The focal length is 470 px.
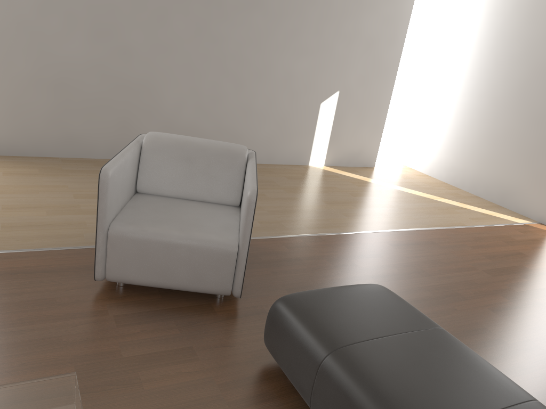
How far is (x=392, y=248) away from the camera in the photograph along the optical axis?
12.1 feet

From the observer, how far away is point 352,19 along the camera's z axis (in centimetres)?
539

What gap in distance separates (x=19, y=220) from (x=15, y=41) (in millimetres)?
1826

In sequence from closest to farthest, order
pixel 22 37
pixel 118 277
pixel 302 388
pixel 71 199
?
pixel 302 388
pixel 118 277
pixel 71 199
pixel 22 37

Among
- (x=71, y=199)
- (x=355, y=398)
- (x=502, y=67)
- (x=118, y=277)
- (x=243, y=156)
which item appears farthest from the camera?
(x=502, y=67)

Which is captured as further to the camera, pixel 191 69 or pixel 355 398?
pixel 191 69

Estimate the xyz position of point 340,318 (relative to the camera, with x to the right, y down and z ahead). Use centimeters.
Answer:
(27, 46, 191)

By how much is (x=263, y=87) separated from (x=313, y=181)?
1.17m

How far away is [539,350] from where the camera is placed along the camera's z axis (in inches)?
102

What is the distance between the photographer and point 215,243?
236 cm

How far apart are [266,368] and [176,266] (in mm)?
683

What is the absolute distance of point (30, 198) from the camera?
344 centimetres

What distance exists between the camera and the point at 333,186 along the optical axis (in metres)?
5.10

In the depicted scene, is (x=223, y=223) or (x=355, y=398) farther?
(x=223, y=223)

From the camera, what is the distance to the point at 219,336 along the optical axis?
2243mm

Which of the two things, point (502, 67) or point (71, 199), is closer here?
point (71, 199)

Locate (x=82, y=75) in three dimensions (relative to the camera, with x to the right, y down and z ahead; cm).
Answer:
(-174, -118, 432)

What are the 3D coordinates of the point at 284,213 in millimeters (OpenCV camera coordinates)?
(102, 79, 4021)

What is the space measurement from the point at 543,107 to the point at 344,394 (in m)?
4.67

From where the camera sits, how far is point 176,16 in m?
4.51

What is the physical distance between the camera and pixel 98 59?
433 cm

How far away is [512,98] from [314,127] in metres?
2.25

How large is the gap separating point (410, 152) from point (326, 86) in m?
1.89
